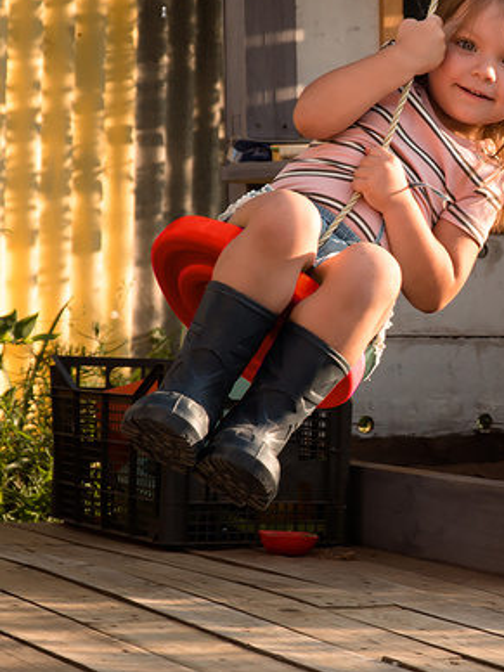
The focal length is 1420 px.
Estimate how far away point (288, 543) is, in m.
4.31
